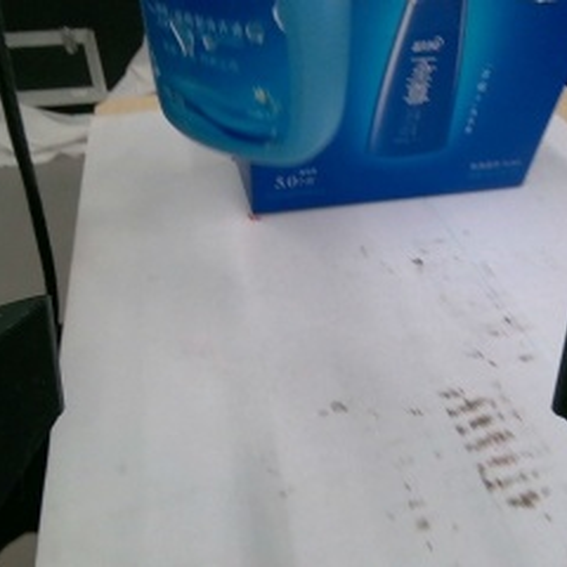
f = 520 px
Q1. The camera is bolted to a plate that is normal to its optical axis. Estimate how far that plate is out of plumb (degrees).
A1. 44 deg

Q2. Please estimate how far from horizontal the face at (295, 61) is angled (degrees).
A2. 86 deg

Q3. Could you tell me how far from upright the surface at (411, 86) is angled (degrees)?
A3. 1 deg

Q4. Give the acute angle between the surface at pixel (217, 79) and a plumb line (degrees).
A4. 3 deg

